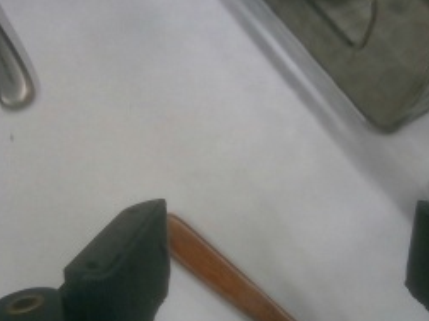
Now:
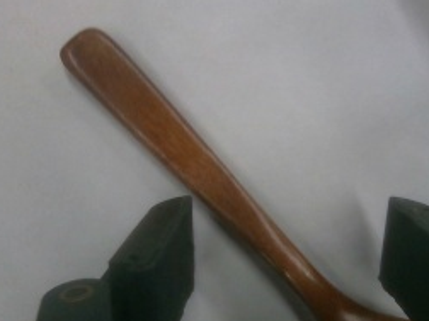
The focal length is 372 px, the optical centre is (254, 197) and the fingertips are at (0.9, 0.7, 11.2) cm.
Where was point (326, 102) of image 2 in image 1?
[322, 238]
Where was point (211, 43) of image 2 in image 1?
[243, 211]
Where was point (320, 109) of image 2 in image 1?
[320, 243]
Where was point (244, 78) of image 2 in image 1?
[267, 231]
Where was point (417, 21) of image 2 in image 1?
[371, 177]
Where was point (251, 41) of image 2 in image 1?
[267, 206]
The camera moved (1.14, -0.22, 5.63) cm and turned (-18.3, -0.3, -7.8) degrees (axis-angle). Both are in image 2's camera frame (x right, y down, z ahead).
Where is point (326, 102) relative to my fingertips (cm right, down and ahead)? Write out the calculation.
Same point in image 1: (322, 238)
Lens distortion: small
With the camera's turn undone = (322, 238) rotated by (18.3, 0.3, 7.8) degrees = (327, 127)
Parallax in y = 127 - 102 = 25 px
Pixels from centre = 127 - 197 = -70 px
Depth = (focal length * move down - pixels from centre * move ahead) / parallax = (372 * (-0.22) - (-70) * 5.63) / 25 = (-81.84 - (-394.1)) / 25 = 312.26 / 25 = 12.5 cm
Right of the camera = (x - centre x) * depth / focal length = (326 - 254) * 12.5 / 372 = 2.4 cm
Down from the camera = (y - centre y) * depth / focal length = (102 - 197) * 12.5 / 372 = -3.2 cm
Offset = (right, down, depth) - fingertips = (2.4, -3.2, 12.5) - (0.9, 0.7, 11.2) = (1.5, -3.9, 1.3) cm
If I closed now, would that point be between the fingertips? no
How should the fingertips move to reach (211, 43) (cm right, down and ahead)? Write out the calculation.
Same point in image 1: (243, 211)
Lens distortion: small
With the camera's turn undone = (243, 211) rotated by (18.3, 0.3, 7.8) degrees = (251, 88)
Parallax in y = 88 - 43 = 45 px
Pixels from centre = 88 - 197 = -109 px
Depth = (focal length * move down - pixels from centre * move ahead) / parallax = (372 * (-0.22) - (-109) * 5.63) / 45 = (-81.84 - (-613.67)) / 45 = 531.83 / 45 = 11.8 cm
Right of the camera = (x - centre x) * depth / focal length = (211 - 254) * 11.8 / 372 = -1.4 cm
Down from the camera = (y - centre y) * depth / focal length = (43 - 197) * 11.8 / 372 = -4.9 cm
Offset = (right, down, depth) - fingertips = (-1.4, -4.9, 11.8) - (0.9, 0.7, 11.2) = (-2.3, -5.6, 0.6) cm
If I closed now, would that point be between the fingertips? no
